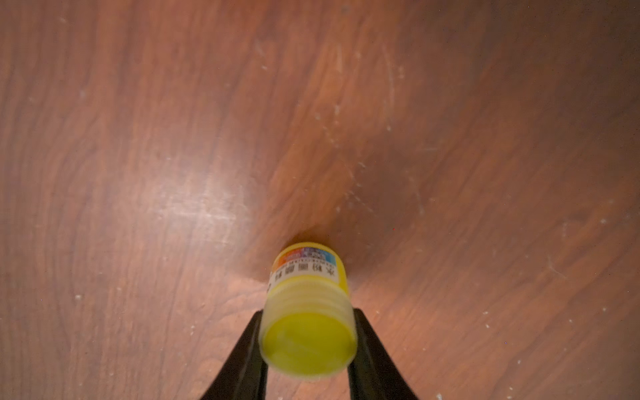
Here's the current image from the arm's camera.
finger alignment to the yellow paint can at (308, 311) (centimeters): left by 0.1, up by 2.7
